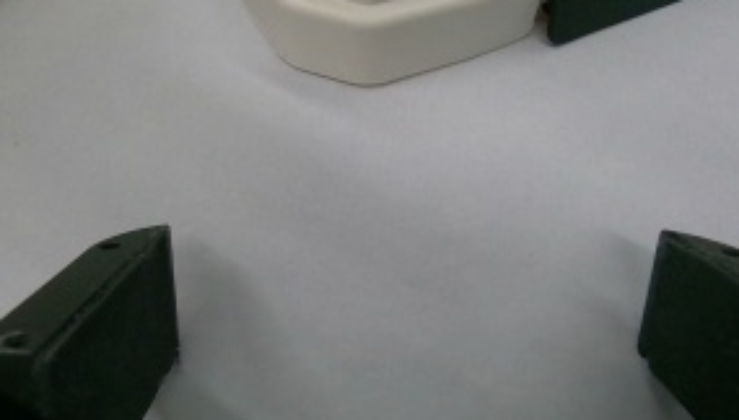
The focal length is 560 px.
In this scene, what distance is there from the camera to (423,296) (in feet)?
0.344

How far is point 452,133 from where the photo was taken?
122 millimetres

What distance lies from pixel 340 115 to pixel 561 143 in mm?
47

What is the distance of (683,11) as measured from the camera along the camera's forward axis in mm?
139

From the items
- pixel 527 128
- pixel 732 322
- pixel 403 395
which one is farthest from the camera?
pixel 527 128

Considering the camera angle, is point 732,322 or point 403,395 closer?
point 732,322

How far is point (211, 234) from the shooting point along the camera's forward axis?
110mm

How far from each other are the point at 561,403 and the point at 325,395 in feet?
0.133

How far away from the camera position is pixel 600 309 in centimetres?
10.4

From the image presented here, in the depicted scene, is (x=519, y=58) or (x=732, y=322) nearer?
(x=732, y=322)

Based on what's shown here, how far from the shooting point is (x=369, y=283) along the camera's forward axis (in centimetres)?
10.6

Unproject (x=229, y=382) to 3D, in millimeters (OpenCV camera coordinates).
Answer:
(-24, 30, 97)

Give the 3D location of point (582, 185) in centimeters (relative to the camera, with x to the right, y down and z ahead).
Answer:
(4.3, -0.5, 11.6)

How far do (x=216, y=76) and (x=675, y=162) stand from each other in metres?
0.101

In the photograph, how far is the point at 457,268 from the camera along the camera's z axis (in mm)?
108

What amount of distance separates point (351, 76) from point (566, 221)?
0.055 meters

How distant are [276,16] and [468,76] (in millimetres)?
45

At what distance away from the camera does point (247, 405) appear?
95 millimetres

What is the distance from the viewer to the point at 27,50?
0.131 m

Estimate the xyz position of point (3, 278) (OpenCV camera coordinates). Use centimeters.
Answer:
(-6.9, 1.3, 10.3)

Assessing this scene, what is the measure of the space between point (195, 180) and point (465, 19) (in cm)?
6.6

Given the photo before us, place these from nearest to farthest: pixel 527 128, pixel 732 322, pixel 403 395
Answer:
pixel 732 322 < pixel 403 395 < pixel 527 128
